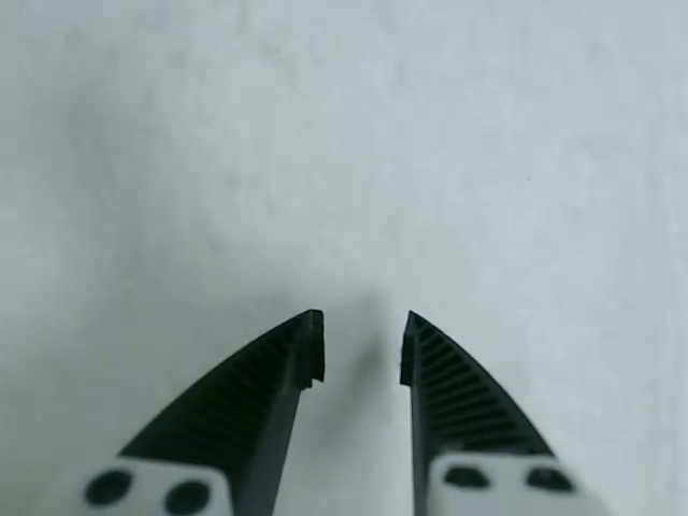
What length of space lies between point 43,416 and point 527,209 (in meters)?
0.151

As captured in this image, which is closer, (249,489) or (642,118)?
(249,489)

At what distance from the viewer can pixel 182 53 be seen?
0.149 meters

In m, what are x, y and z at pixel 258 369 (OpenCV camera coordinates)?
(-0.021, 0.024, 0.106)

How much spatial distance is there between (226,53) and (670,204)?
0.453 feet

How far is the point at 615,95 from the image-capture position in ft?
0.470

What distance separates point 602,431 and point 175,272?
0.419 ft

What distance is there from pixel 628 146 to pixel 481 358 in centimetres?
7.5

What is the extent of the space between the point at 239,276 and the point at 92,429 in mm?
59

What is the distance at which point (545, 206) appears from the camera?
0.140 m

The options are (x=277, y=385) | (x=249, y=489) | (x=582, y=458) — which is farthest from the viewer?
(x=582, y=458)

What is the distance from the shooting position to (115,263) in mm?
144

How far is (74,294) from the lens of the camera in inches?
5.62

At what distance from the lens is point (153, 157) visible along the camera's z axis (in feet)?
0.475

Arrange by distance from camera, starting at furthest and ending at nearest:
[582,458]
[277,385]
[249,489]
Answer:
1. [582,458]
2. [277,385]
3. [249,489]

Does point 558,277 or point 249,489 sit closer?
point 249,489

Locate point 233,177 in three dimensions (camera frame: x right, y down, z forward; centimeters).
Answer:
(-3.6, -2.4, 14.5)

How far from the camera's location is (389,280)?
5.49 inches

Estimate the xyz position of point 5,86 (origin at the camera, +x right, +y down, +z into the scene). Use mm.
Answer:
(-107, -53, 149)

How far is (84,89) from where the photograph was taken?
5.83 inches

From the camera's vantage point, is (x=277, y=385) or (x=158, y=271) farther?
(x=158, y=271)

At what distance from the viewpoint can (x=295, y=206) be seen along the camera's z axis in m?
0.143

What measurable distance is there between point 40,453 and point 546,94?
7.03 inches
